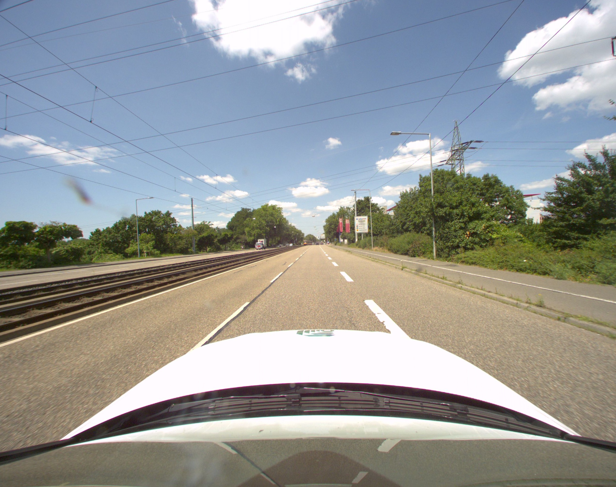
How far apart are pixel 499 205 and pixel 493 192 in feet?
16.7

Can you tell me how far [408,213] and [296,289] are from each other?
28.1m

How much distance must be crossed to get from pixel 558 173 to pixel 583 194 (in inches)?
85.2

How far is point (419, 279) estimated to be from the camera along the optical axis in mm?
9008

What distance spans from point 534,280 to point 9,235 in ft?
116

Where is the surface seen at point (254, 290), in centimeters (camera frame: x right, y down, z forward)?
(-182, 151, 723)

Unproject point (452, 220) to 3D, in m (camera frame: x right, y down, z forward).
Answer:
(8.30, -1.26, 13.64)

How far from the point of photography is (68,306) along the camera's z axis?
6437mm

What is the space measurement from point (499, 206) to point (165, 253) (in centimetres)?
5091

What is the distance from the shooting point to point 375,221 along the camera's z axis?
51.5m

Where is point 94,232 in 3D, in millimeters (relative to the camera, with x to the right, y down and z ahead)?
(-34878, -1484, 36942)

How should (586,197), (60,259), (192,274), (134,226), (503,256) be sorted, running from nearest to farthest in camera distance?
(503,256), (192,274), (586,197), (60,259), (134,226)

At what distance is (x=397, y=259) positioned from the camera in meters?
16.5

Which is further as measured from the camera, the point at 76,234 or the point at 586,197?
the point at 76,234

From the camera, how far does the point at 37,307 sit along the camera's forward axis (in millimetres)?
6237

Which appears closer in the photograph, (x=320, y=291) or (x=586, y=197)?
(x=320, y=291)

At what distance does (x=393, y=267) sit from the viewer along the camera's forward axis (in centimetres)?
1308

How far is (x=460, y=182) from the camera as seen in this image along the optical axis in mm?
26746

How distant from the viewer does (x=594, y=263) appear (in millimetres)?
6779

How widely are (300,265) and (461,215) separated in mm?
9995

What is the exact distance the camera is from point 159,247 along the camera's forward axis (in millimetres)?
41919

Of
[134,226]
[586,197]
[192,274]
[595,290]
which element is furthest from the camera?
[134,226]

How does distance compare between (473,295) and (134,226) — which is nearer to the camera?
(473,295)
